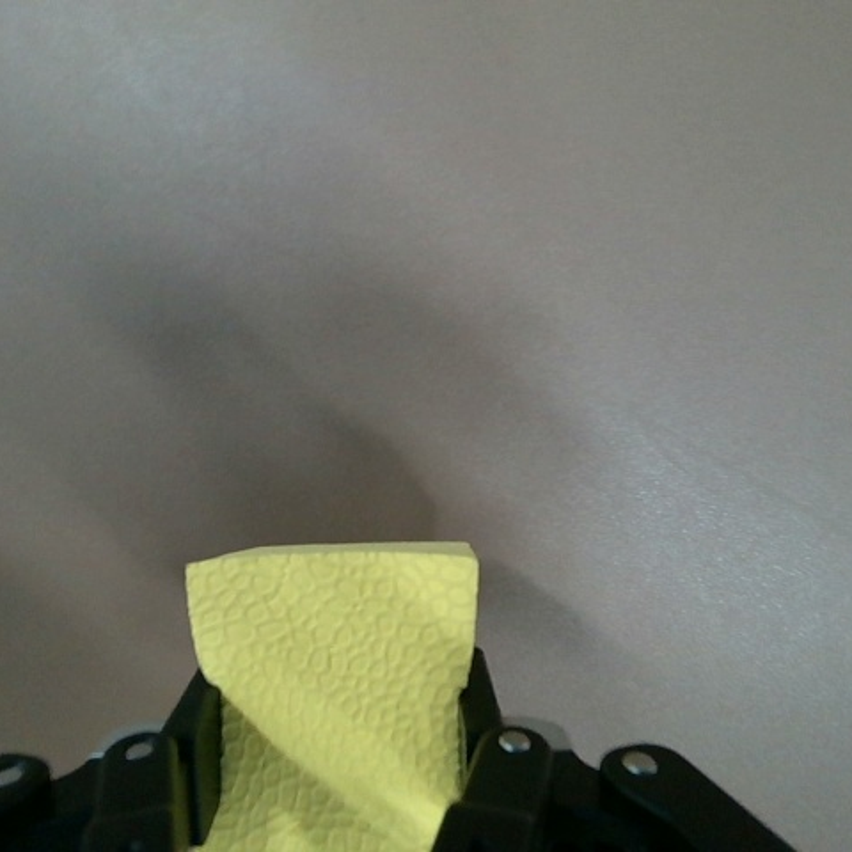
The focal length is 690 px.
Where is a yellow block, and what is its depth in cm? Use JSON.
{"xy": [338, 646], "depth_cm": 13.3}
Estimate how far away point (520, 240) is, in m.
0.209
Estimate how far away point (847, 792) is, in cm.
20.7
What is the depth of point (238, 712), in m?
0.134
